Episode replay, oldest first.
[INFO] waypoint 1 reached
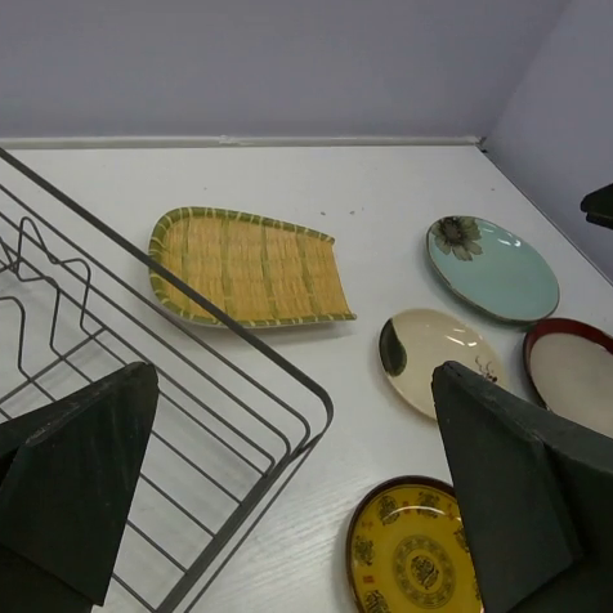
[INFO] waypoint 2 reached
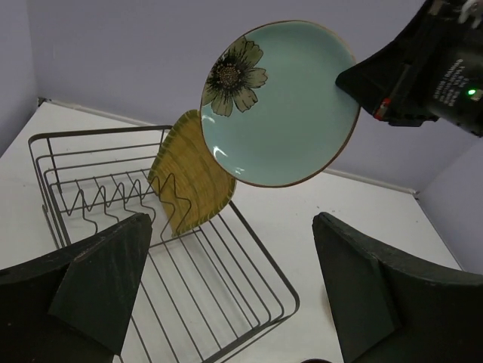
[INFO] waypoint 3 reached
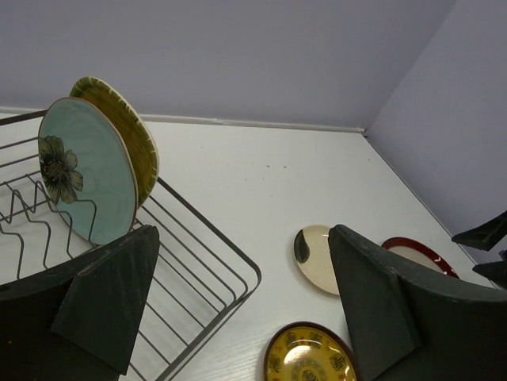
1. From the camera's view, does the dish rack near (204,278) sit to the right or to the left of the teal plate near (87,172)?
right
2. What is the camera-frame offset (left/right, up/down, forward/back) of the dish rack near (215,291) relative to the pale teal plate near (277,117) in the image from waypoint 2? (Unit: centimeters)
8.7 left, 25.5 down, 12.8 forward
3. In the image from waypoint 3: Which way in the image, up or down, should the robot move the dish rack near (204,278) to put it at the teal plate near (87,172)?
up
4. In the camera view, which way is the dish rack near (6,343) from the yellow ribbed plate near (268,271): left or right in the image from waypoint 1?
left
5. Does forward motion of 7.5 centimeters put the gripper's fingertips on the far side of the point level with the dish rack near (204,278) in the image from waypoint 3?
no
